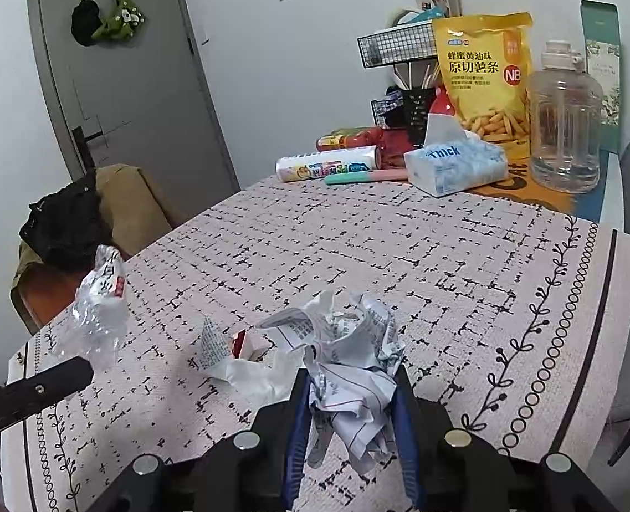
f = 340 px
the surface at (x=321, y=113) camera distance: 126.2 cm
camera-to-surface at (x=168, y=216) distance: 82.2 cm
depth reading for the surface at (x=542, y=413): 16.4 cm
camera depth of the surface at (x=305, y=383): 10.8 cm
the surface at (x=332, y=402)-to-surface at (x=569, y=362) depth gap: 8.5 cm
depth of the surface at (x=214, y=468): 6.4 cm
